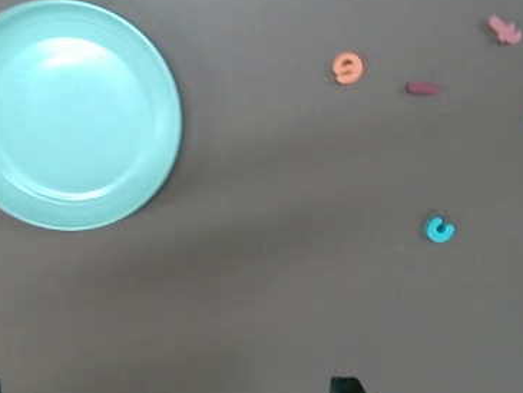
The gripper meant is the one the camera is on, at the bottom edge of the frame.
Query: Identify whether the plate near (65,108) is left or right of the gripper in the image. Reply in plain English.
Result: Relative to the end effector, the plate near (65,108) falls on the left.
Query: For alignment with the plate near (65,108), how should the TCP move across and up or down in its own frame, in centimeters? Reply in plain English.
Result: The in-plane displacement from the gripper axis to the plate near (65,108) amounts to 11.1 cm left and 9.6 cm up.
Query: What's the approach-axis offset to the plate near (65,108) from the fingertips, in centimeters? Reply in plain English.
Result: To be level with the plate near (65,108), the gripper must still advance 33.6 cm.
